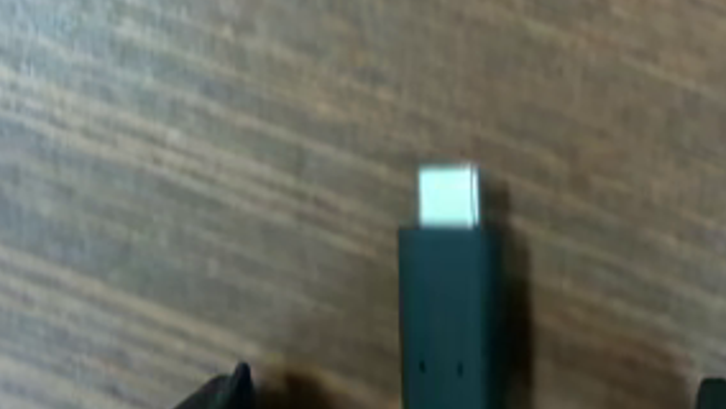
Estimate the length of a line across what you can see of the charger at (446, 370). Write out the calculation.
Real span ≈ 1.1 cm
Opposite edges: (402, 370), (499, 370)
Apparent span = 499 − 402 = 97 px
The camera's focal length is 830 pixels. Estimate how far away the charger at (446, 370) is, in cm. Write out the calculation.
Distance = focal length × real span ÷ apparent span = 830 × 1.1 ÷ 97 = 9.4 cm
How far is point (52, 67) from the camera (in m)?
0.101
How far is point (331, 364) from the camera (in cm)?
10.0
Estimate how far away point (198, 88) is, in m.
0.101
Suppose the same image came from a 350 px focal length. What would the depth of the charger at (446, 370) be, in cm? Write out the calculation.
Distance = focal length × real span ÷ apparent span = 350 × 1.1 ÷ 97 = 4.0 cm
